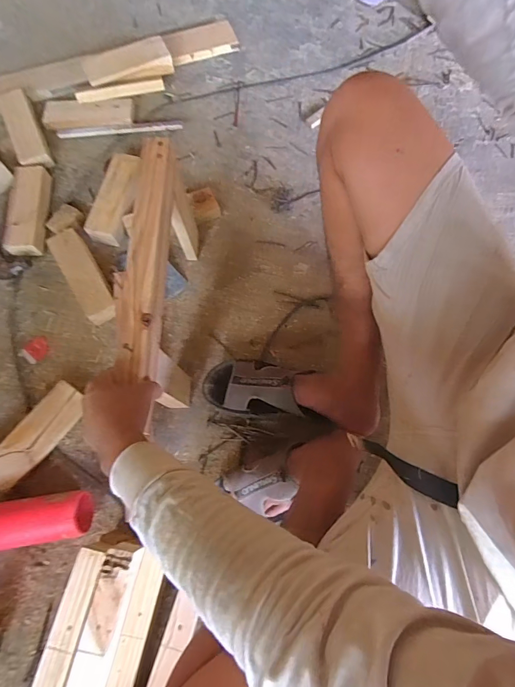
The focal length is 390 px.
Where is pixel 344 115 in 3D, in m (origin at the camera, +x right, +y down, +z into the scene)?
(0.108, -0.276, 0.470)

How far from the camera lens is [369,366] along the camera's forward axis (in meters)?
0.58

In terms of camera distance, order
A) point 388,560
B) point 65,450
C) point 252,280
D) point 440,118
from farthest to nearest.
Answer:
1. point 440,118
2. point 252,280
3. point 65,450
4. point 388,560

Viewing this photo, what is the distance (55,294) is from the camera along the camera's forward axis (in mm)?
809

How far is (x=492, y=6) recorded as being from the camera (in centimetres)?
20.6

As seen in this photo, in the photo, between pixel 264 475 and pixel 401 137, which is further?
pixel 264 475

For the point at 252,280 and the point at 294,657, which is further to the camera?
the point at 252,280

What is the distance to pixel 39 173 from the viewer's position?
880 mm

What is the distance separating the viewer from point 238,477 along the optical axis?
632mm

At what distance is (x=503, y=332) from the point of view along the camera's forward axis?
1.411 feet

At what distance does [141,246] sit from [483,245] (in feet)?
1.44

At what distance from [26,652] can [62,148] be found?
0.98 meters

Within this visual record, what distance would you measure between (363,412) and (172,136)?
763 millimetres

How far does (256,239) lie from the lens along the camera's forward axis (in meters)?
0.84

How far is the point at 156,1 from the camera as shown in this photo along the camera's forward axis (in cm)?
109.8

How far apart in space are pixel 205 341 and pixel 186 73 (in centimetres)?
70.4

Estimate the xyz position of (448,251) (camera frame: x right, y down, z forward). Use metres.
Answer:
(0.216, -0.102, 0.422)

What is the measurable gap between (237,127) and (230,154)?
0.268ft

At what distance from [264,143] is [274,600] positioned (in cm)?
93.5

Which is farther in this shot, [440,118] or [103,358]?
[440,118]

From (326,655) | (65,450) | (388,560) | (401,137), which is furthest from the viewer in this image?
(65,450)

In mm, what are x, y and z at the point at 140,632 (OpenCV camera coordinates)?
(-169, 423, 564)

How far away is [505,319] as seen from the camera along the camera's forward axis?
0.43 metres
